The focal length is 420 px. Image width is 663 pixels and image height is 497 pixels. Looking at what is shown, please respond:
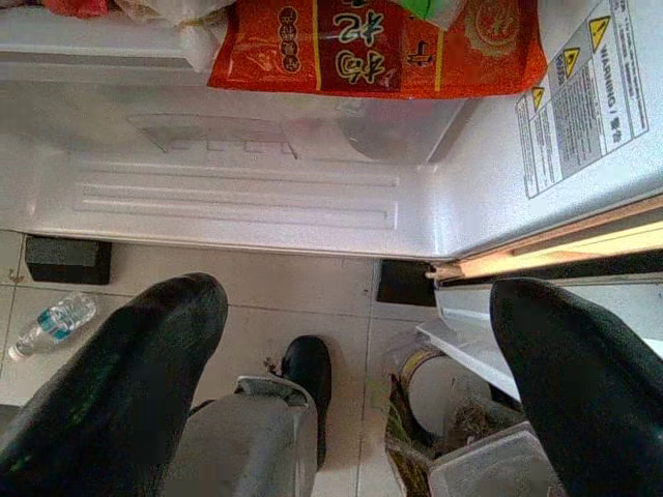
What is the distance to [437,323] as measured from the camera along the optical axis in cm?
61.7

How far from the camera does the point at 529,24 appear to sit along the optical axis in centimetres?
24.4

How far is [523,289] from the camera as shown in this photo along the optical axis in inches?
3.67

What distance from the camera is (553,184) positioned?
26.0 cm

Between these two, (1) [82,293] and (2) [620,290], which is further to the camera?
(1) [82,293]

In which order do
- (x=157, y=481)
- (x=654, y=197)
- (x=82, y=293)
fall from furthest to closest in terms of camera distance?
(x=82, y=293) > (x=654, y=197) > (x=157, y=481)

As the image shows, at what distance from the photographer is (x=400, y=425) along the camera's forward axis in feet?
1.908

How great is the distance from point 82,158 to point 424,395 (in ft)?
1.975

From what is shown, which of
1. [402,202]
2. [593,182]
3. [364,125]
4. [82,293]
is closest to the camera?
[593,182]

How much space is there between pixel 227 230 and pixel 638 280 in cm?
49.8

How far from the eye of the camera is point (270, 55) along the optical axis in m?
0.273

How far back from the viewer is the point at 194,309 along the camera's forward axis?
86 mm

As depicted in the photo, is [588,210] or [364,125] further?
[364,125]

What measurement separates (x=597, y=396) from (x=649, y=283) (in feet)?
0.484

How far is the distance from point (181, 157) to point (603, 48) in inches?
20.89

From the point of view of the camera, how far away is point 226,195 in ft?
1.958

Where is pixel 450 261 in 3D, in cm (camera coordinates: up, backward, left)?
(-2.3, -54.2, -15.7)

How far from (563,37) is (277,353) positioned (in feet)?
1.849

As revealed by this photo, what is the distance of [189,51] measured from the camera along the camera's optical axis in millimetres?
278

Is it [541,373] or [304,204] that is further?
[304,204]

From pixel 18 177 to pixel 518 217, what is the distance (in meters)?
0.631

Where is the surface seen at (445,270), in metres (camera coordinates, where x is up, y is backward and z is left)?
(-0.036, -0.564, -0.158)

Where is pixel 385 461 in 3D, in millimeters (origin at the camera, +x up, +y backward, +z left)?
(-329, -637, -88)
